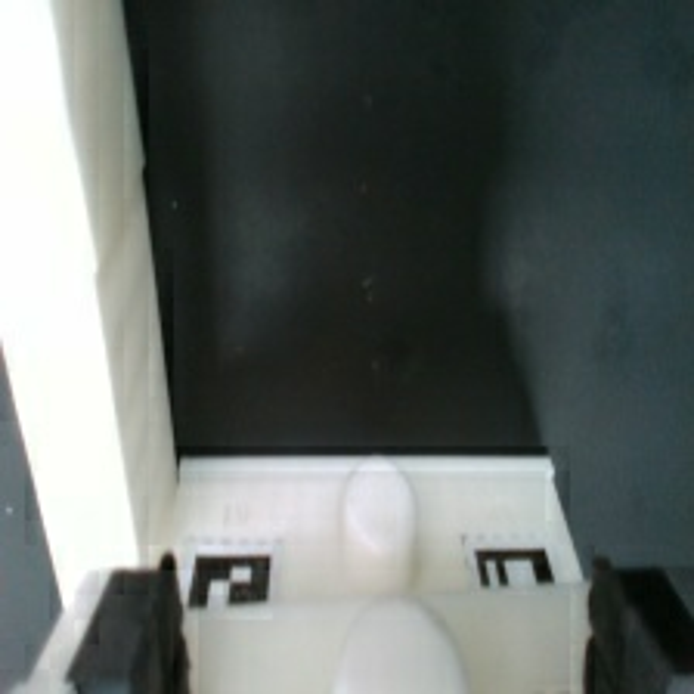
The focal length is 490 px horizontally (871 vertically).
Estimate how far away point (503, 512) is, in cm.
14.4
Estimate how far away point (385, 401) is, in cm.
14.4
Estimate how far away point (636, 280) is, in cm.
13.5
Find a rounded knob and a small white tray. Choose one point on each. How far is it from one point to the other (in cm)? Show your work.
Rounded knob: pixel (379, 512), depth ≈ 11.0 cm
Small white tray: pixel (342, 590), depth ≈ 11.1 cm
Difference in the image plane ≈ 1.3 cm
Depth difference = 11.1 − 11.0 = 0.1 cm
Distance = √(difference in the image plane² + depth difference²) = √(1.3² + 0.1²) = 1.3 cm
